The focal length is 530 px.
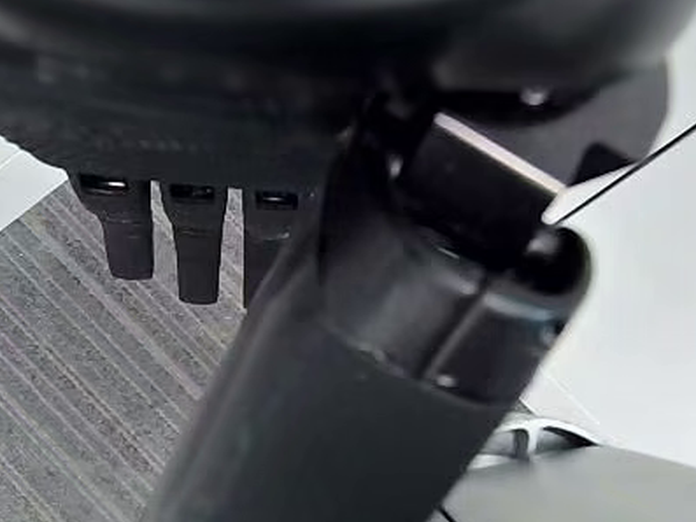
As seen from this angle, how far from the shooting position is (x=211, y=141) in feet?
0.216

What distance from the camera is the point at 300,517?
0.061m

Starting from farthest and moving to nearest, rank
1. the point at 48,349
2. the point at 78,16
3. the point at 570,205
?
the point at 48,349, the point at 570,205, the point at 78,16

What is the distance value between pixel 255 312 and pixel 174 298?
22.36 inches

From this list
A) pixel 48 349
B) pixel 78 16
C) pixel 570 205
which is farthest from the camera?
pixel 48 349

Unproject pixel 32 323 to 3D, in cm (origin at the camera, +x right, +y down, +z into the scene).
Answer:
(-35.4, 6.9, 56.3)

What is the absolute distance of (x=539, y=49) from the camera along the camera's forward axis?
0.054m

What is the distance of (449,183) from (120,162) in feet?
0.156

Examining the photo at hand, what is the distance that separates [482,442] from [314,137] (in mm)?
39

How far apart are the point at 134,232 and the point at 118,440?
0.508 meters

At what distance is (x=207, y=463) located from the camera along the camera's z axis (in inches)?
2.39

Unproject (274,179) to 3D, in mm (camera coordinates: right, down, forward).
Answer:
(-11, -12, 78)

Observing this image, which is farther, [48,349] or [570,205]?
[48,349]

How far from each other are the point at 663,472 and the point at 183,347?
53.3 cm

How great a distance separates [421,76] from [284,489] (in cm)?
4.7

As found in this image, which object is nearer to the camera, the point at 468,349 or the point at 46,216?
the point at 468,349

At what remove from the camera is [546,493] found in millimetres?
109

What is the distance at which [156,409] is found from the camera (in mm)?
560

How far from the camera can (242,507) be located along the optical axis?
6.1 centimetres

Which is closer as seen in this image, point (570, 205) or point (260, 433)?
point (260, 433)

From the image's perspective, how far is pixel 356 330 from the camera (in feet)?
0.180

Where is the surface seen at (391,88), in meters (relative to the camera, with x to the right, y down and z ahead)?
(0.004, -0.017, 0.056)

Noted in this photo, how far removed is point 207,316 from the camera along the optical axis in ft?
1.963
